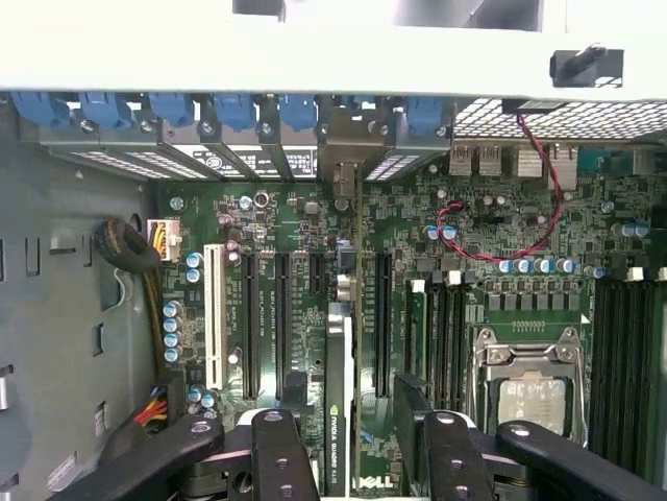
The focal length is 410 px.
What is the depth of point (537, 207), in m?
0.26
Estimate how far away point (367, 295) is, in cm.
25.6
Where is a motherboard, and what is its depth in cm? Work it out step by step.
Position in the image: (306, 294)
Endpoints: (165, 339), (605, 312)
Size in the image = sqrt((605 - 165)^2 + (339 - 312)^2) = 441 px
Real size: about 27.5 cm
Distance from the camera = focal length * real size / size in the image = 410 * 27.5 / 441 = 25.6 cm
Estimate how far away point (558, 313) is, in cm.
26.3
